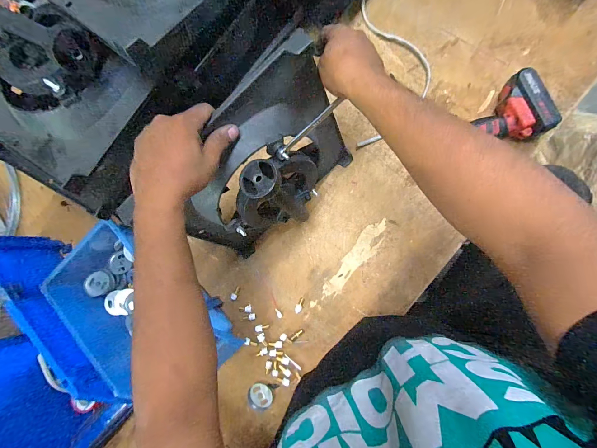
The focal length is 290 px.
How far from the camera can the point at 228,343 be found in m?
0.553

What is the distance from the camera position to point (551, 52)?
53.6 centimetres

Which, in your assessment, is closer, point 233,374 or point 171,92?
point 171,92

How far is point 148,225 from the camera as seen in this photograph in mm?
290

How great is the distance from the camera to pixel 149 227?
0.290m

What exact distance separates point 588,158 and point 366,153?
0.744 metres

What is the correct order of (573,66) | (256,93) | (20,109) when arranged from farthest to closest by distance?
(573,66)
(20,109)
(256,93)

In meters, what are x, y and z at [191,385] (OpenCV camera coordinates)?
(-0.109, 0.165, 0.298)

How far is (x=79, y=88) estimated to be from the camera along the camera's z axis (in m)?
0.387

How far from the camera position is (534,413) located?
0.159 m

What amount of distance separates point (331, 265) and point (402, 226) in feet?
0.516

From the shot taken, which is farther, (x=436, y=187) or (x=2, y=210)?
(x=2, y=210)

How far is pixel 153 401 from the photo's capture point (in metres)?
0.280

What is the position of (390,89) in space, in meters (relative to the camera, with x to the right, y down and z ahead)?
(0.097, -0.141, 0.306)

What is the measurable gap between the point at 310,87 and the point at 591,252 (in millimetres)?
324

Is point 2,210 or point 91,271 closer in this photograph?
point 91,271

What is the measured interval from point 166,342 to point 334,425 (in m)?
0.178

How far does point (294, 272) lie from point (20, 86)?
19.81 inches

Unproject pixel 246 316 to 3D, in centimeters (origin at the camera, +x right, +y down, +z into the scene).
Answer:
(-10.6, 19.0, 59.9)

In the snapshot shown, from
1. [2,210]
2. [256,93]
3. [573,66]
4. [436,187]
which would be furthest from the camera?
[2,210]

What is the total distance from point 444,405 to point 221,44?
1.737ft

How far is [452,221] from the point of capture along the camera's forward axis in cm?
28.8

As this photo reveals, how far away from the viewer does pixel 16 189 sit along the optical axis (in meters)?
0.738
